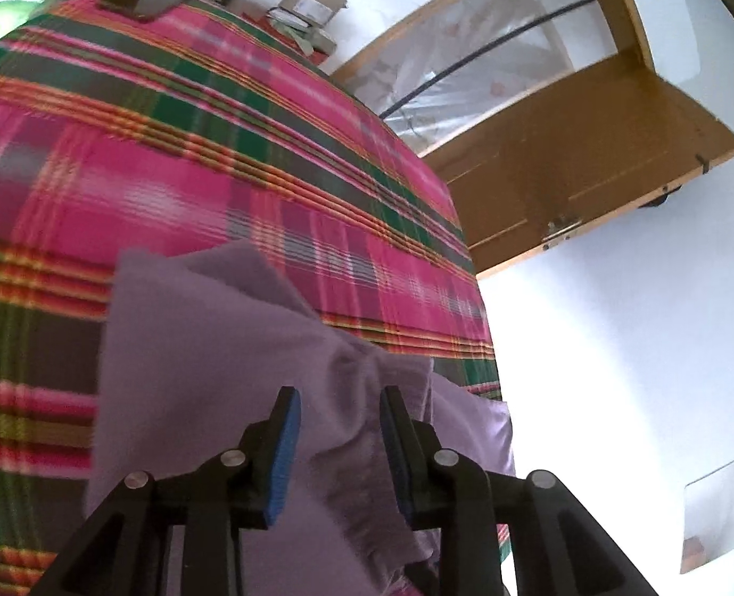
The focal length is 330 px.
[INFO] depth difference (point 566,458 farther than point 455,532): 97.9 cm.
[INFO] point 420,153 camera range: 192.0 cm.
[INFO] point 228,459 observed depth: 7.2 cm.
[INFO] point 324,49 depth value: 90.6 cm.
